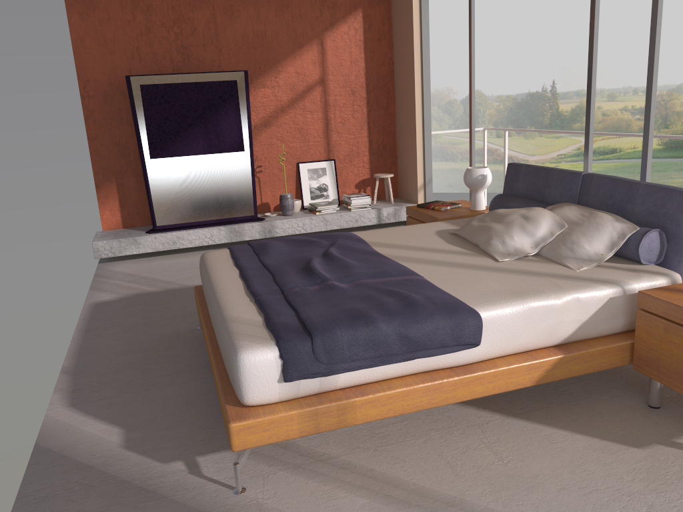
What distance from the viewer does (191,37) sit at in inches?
247

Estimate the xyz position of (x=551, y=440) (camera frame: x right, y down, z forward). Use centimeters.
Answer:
(91, 80, 257)

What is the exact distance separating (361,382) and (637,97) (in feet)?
70.8

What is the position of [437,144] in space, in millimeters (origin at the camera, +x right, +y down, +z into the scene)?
(3836, -4447, 23545)

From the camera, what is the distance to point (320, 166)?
22.9ft

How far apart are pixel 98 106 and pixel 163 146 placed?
2.79 feet

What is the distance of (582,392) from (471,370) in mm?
762

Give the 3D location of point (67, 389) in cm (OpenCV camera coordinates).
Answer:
(-155, 75, 334)

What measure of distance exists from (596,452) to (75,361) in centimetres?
301

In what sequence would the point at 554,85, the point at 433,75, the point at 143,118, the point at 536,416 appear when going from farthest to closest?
the point at 433,75 > the point at 554,85 > the point at 143,118 > the point at 536,416

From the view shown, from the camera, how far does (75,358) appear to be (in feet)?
12.3

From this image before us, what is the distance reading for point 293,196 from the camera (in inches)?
276

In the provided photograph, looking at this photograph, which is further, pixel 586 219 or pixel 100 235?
pixel 100 235

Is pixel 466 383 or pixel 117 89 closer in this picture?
pixel 466 383

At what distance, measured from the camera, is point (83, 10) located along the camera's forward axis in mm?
5928

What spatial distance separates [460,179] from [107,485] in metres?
22.2

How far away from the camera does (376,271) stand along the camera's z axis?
3.15 meters

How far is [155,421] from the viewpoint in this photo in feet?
9.62

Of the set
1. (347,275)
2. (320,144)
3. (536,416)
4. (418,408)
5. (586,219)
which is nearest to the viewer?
(418,408)

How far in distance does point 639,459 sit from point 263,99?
5.39m

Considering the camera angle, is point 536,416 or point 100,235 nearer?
point 536,416

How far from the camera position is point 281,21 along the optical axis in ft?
21.4

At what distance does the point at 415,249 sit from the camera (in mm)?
3660
